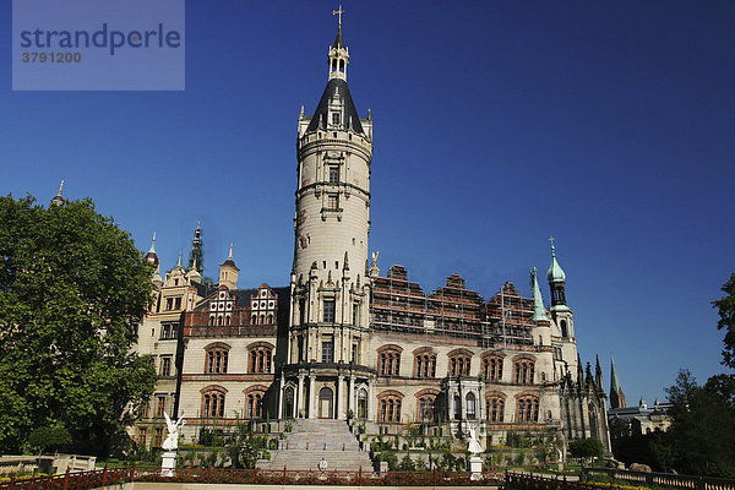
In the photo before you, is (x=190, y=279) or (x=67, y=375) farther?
(x=190, y=279)

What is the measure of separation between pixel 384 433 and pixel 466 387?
10.3 metres

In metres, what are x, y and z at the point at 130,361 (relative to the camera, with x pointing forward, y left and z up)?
(46.34, 18.78, -9.27)

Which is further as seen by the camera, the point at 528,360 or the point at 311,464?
the point at 528,360

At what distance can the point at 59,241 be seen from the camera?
4181cm

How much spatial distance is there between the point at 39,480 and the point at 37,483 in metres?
0.40

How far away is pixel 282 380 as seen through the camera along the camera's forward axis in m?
52.6

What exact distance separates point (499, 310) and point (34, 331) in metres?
44.3

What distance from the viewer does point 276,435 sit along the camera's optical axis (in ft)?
146

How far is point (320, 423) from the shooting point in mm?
48656

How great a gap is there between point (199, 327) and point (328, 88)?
2864 cm

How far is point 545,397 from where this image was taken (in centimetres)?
6253

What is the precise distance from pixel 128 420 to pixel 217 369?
1011 centimetres

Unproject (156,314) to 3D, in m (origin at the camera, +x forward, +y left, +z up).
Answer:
(62.75, 22.67, -7.43)

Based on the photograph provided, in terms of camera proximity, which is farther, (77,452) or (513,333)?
(513,333)

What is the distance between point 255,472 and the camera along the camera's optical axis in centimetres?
2992

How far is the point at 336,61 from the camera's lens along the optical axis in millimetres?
65438

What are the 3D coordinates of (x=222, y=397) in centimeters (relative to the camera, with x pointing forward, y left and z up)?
(5662, 1405, -1477)

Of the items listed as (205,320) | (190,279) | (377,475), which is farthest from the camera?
(190,279)

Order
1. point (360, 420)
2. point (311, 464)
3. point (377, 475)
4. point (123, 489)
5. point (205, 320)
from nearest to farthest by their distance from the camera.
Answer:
point (123, 489), point (377, 475), point (311, 464), point (360, 420), point (205, 320)

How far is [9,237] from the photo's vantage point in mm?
40594

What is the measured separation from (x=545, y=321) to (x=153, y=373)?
1652 inches

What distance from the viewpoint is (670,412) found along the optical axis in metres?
50.9
